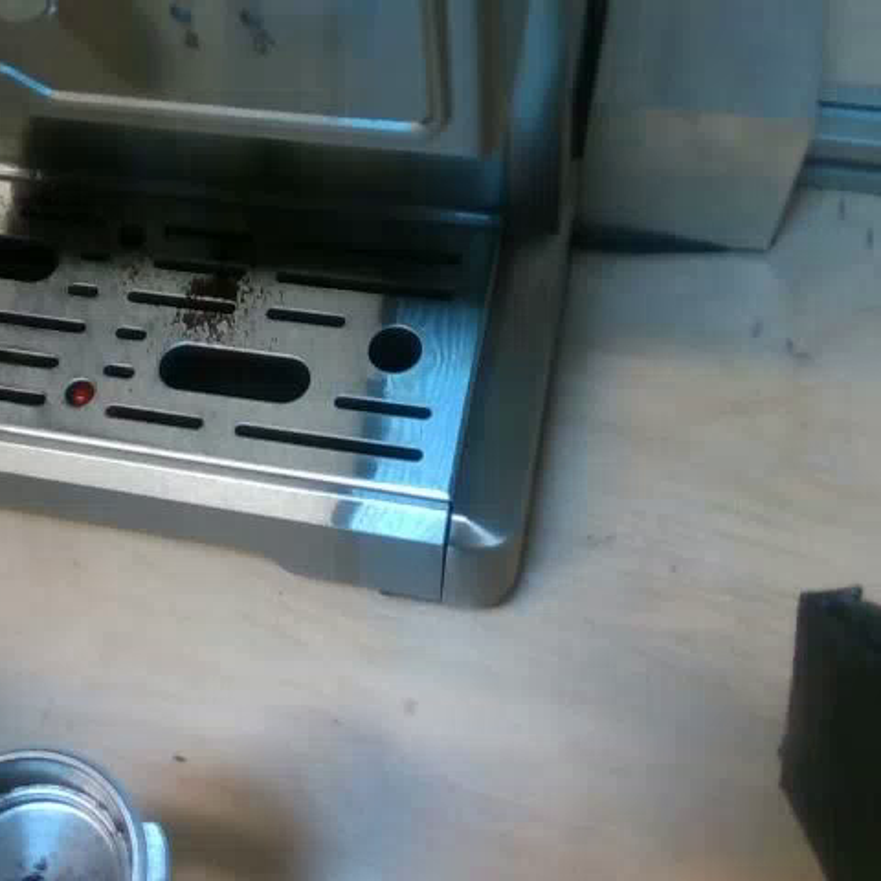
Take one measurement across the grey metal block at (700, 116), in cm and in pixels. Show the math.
True span ~ 7.6 cm
Edge pixels: (591, 103), (813, 131)
Span in the image = sqrt((813 - 591)**2 + (131 - 103)**2) = 224 px
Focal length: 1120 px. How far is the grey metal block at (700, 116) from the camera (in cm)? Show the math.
Distance from the camera = focal length * true span / span in the image = 1120 * 7.6 / 224 = 38.0 cm
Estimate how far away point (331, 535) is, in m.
0.383
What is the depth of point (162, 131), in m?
0.418
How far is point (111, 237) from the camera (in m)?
0.438
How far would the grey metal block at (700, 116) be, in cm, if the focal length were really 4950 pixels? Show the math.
Distance from the camera = focal length * true span / span in the image = 4950 * 7.6 / 224 = 167.9 cm
